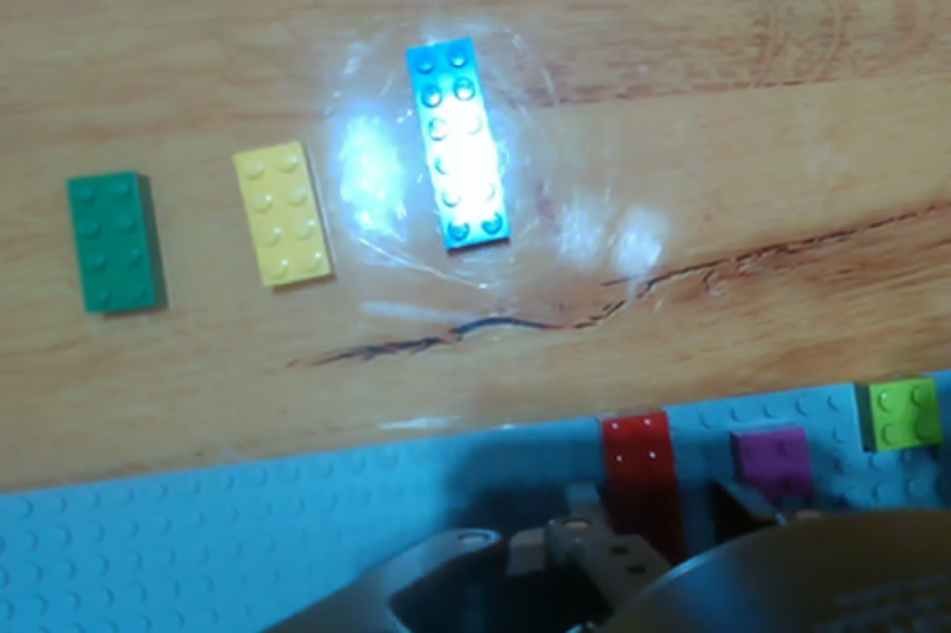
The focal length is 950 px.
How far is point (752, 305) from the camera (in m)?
0.24
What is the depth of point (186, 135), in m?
0.23
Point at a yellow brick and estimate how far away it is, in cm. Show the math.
Location: (276, 194)
Edges: (267, 149), (298, 280)
Size in the image = sqrt((298 - 267)^2 + (280 - 149)^2) = 135 px
Actual size: about 3.2 cm
Depth = focal length * actual size / size in the image = 950 * 3.2 / 135 = 22.5 cm
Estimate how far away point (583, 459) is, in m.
0.23
